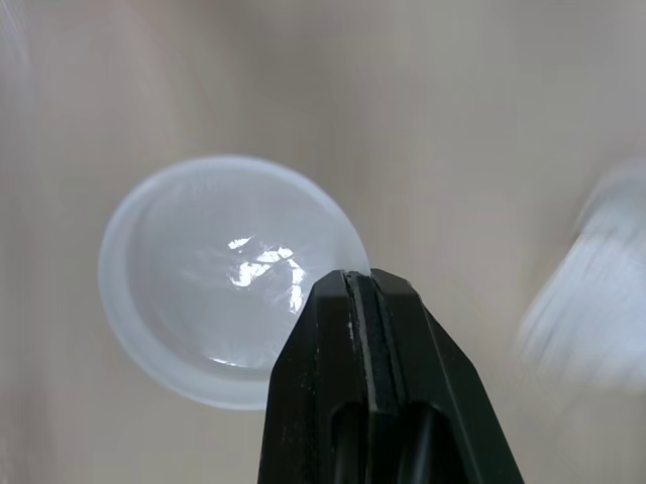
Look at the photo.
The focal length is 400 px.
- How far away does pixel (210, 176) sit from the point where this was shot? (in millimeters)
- 108 millimeters
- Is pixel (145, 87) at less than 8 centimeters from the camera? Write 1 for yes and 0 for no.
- 0
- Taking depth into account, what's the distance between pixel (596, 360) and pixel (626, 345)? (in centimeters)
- 1.4 centimeters
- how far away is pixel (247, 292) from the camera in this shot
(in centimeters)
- 11.5 centimeters
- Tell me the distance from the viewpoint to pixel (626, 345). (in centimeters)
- 16.1 centimeters
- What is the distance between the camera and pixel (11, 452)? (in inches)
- 6.2 inches
